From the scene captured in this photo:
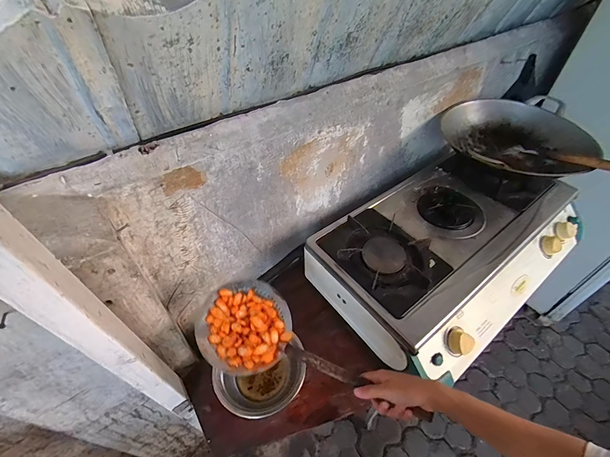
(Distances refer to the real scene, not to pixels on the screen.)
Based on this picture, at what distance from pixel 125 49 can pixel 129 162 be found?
161mm

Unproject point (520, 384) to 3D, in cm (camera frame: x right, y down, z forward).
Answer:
(96.3, 69.6, 136.0)

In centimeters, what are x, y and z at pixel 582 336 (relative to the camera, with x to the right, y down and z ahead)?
(137.7, 53.8, 151.1)

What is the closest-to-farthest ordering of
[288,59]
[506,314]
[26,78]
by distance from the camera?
[26,78]
[288,59]
[506,314]

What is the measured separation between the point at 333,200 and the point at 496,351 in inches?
48.51

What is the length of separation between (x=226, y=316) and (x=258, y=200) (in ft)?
0.841

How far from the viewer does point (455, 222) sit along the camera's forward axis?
2.580 feet

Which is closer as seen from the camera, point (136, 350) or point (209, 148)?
point (136, 350)

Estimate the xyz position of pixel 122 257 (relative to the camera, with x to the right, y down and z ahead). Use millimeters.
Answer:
(-253, 40, 422)

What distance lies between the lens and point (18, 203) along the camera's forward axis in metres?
0.421

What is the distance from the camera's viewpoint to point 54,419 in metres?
0.546

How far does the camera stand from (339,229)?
762mm

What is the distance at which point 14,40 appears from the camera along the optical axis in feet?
1.082

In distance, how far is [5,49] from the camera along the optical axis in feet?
1.083

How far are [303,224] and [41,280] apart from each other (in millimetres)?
613

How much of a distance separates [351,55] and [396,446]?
4.551ft

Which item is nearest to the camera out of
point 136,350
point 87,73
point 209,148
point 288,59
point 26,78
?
point 26,78

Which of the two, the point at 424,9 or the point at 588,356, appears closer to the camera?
the point at 424,9

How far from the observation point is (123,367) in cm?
45.1

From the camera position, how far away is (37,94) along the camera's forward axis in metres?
0.393

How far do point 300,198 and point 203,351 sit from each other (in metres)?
0.411

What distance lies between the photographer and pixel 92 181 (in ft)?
1.528

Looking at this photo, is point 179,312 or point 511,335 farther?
point 511,335
